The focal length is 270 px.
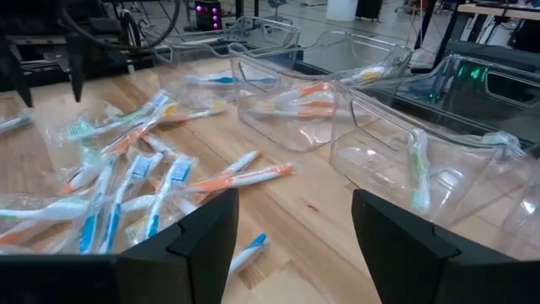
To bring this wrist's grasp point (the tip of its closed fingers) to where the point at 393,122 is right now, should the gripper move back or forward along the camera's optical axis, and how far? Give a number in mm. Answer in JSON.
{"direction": "forward", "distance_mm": 128}

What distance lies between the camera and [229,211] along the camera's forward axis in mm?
89

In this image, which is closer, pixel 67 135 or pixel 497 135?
pixel 497 135

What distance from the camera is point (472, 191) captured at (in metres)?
0.230

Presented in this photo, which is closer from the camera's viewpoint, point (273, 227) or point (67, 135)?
point (273, 227)

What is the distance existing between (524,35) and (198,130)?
314.0cm

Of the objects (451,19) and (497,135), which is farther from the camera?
(451,19)

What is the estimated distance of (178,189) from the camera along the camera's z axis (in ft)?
0.850

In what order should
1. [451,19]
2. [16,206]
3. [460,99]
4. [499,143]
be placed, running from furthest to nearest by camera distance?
[451,19] → [460,99] → [16,206] → [499,143]

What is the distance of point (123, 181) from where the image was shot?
26.7 cm

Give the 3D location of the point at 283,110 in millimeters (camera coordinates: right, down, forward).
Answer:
(22, -68, 433)

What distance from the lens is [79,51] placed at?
332 mm

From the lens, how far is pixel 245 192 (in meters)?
0.295

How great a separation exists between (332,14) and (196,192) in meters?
6.454

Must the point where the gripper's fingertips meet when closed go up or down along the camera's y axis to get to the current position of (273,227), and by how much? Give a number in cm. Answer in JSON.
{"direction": "down", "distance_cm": 5.1}

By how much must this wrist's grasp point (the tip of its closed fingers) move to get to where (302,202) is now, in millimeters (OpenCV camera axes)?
(23, 32, 176)

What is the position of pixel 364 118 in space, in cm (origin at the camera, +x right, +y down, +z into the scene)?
(9.2, -3.4, 26.8)

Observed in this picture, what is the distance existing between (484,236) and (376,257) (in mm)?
245

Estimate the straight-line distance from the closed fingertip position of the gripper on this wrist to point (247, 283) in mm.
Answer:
132

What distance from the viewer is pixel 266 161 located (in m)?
0.342

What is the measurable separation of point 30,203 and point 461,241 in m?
0.286

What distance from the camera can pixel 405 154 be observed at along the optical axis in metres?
0.241

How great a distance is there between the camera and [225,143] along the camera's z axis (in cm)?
37.3

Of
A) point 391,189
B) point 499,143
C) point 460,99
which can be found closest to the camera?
point 499,143

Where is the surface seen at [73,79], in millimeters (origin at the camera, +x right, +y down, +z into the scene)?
(-241, -90, 334)

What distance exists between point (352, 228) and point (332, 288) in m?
0.067
